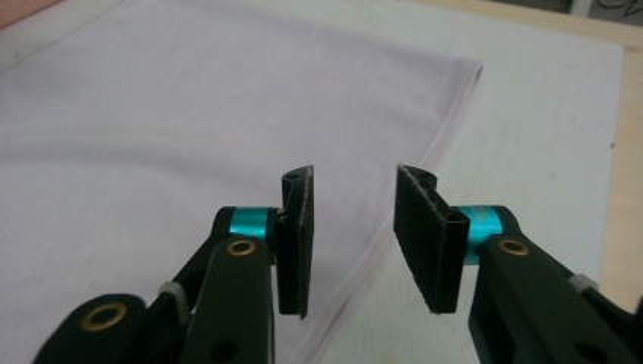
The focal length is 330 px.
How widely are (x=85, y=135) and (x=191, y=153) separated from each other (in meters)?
0.089

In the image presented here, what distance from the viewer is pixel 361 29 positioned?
30.4 centimetres

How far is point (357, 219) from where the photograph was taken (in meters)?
0.185

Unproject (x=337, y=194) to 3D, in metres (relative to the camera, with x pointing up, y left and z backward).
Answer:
(-0.008, -0.010, -0.195)

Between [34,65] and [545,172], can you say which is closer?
[545,172]

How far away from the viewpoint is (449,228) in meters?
0.073

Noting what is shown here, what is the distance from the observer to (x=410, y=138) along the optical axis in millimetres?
219

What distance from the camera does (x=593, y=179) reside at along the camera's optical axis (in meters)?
0.191

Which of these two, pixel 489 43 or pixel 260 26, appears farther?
pixel 260 26

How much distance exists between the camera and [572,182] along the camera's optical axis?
7.50 inches

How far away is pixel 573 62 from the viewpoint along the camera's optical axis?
0.255 meters

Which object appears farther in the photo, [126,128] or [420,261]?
[126,128]

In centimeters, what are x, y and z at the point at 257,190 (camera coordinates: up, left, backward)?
(-0.5, 3.9, -20.1)

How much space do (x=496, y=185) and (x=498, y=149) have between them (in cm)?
2.9

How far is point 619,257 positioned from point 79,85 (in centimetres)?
39.4

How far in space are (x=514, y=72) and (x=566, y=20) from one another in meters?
0.122

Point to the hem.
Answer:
[446, 126]

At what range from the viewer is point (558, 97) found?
0.766 ft
